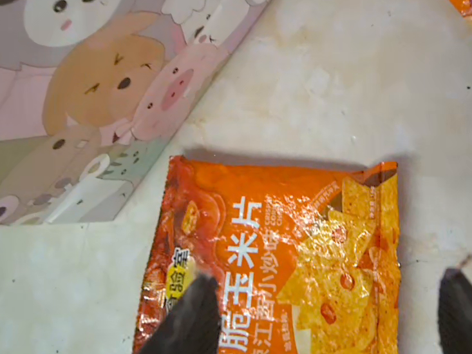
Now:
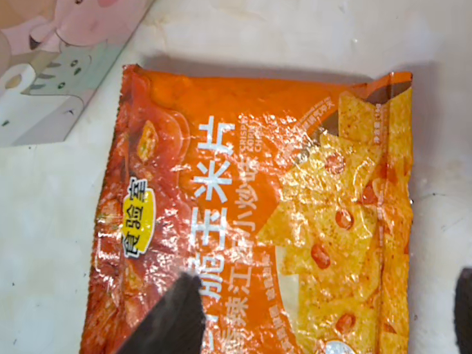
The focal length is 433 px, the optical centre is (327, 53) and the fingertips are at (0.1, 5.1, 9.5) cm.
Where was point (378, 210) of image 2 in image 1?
[373, 273]
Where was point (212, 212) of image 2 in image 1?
[242, 276]
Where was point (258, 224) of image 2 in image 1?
[278, 286]
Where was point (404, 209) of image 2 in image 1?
[393, 271]
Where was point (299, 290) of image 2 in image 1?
[311, 342]
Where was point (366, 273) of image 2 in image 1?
[364, 326]
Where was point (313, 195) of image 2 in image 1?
[322, 261]
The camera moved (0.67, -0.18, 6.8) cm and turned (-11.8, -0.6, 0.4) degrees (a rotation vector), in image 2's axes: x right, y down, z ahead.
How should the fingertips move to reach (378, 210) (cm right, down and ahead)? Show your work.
Match in image 1: (373, 273)
Lens distortion: small, but non-square pixels can throw off triangulation
Depth ≈ 18.3 cm
Right of the camera ≈ 2.2 cm
Down from the camera ≈ 6.2 cm
Offset = (right, down, depth) − fingertips = (2.2, 6.2, 18.3) − (0.1, 5.1, 9.5) = (2.1, 1.1, 8.8) cm
If I closed now, would that point be between the fingertips? no
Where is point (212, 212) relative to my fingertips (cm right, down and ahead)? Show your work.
Match in image 1: (242, 276)
Lens distortion: small
Corrected for the turn = (242, 276) rotated by (11.8, 0.6, -0.4) degrees = (254, 173)
Parallax in x = 254 − 212 = 42 px
Pixels from centre = 254 − 327 = -73 px
Depth = (focal length × move right − pixels from centre × move ahead) ÷ parallax = (433 × 0.67 − (-73) × 6.8) ÷ 42 = (290.11 − (-496.4)) ÷ 42 = 786.51 ÷ 42 = 18.7 cm
Right of the camera ≈ -4.9 cm
Down from the camera ≈ 6.4 cm
Offset = (right, down, depth) − fingertips = (-4.9, 6.4, 18.7) − (0.1, 5.1, 9.5) = (-5.0, 1.3, 9.2) cm
If I closed now, would that point be between the fingertips? no
